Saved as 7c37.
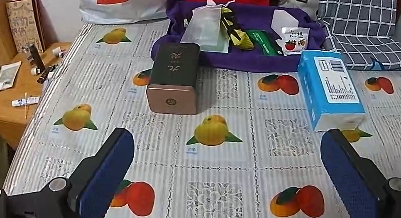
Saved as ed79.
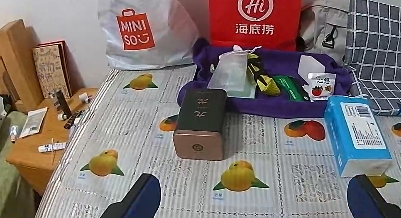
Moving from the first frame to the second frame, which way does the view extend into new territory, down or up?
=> Up.
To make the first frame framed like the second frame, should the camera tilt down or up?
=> Up.
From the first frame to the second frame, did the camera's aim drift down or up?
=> Up.
